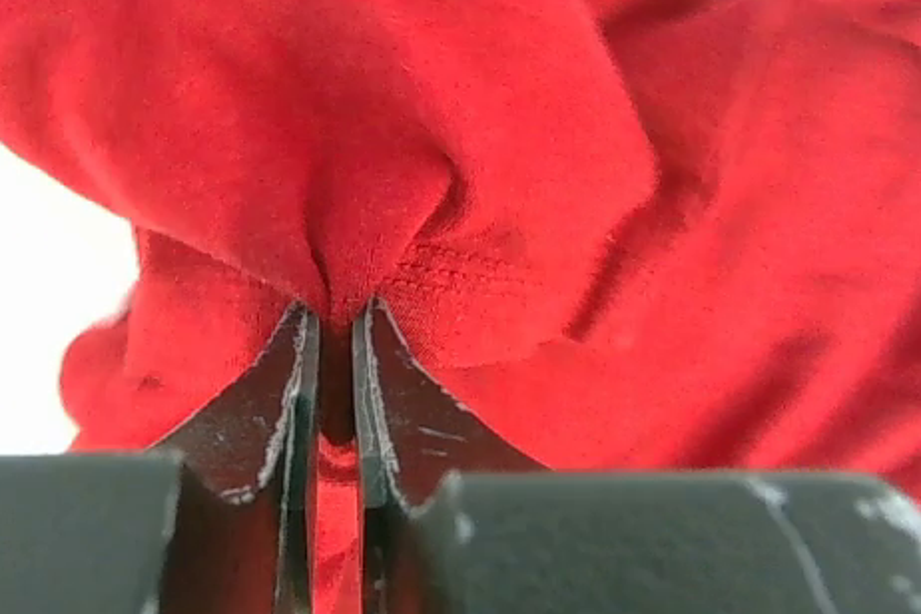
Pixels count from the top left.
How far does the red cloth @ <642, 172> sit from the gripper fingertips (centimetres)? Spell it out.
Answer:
seven centimetres
